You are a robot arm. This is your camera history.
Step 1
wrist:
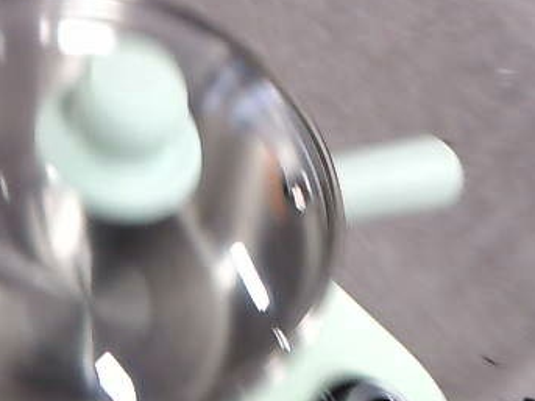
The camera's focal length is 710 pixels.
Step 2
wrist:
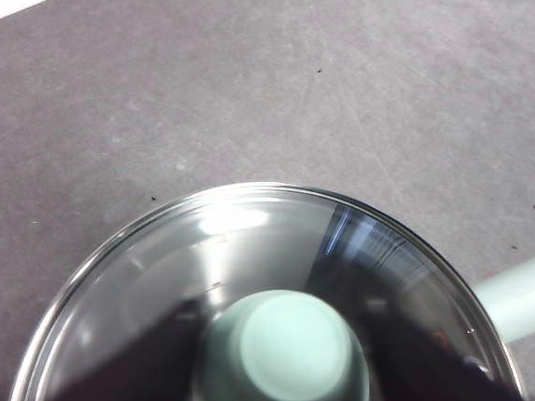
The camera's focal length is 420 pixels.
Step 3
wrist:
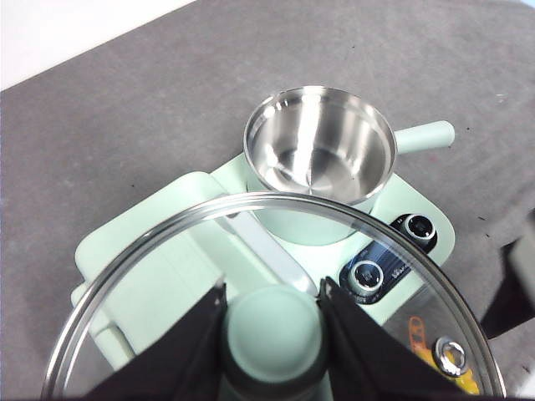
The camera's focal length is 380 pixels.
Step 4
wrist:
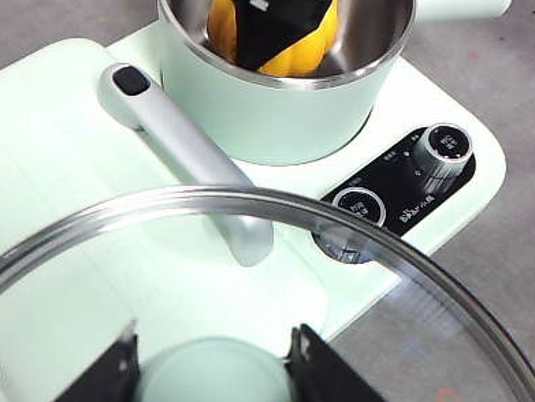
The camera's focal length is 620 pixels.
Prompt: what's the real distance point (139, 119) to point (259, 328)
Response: Approx. 13.2 cm

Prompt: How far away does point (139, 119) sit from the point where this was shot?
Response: Approx. 34.2 cm

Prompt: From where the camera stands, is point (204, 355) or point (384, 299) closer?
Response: Point (204, 355)

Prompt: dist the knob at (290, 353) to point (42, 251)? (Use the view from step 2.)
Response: Approx. 27.0 cm

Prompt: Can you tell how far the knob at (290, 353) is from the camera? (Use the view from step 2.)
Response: Approx. 9.7 cm

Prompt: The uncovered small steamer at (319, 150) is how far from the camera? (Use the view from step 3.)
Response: Approx. 47.2 cm

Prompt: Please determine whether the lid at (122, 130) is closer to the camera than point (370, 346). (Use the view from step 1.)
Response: Yes

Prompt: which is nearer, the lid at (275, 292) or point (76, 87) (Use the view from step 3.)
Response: The lid at (275, 292)

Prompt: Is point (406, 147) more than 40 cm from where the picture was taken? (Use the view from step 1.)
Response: No

